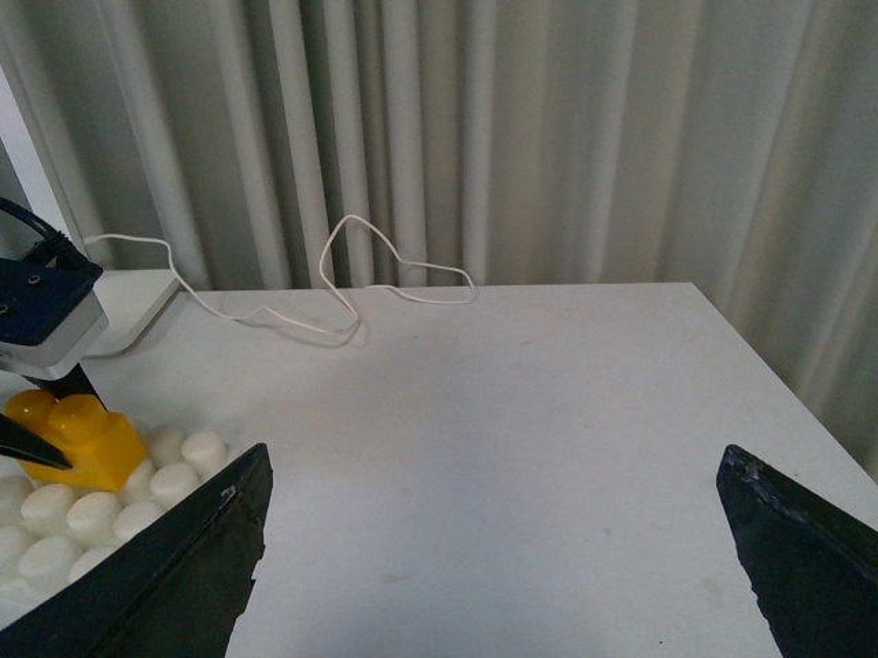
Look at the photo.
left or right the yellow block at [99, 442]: Left.
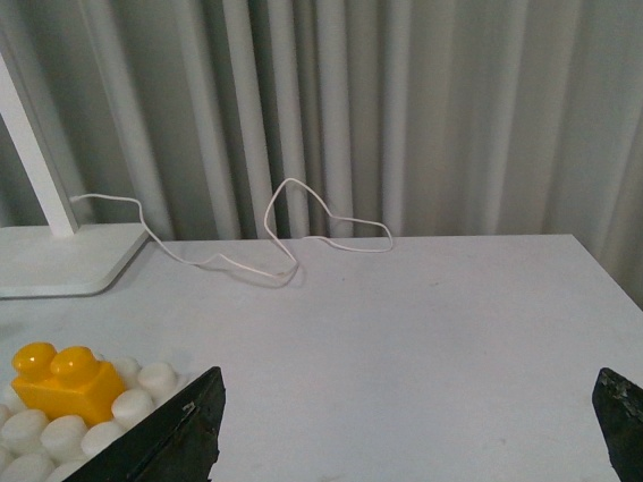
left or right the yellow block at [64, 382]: Left.
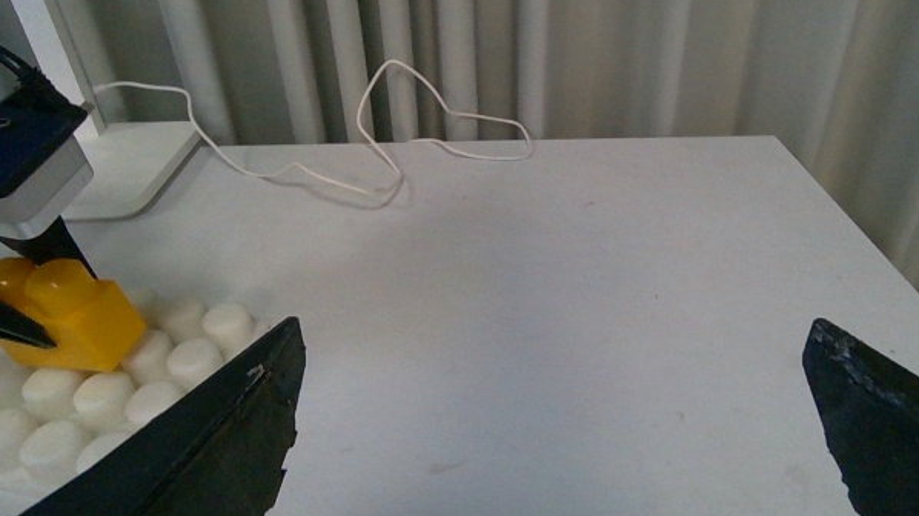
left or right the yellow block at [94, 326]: Left.
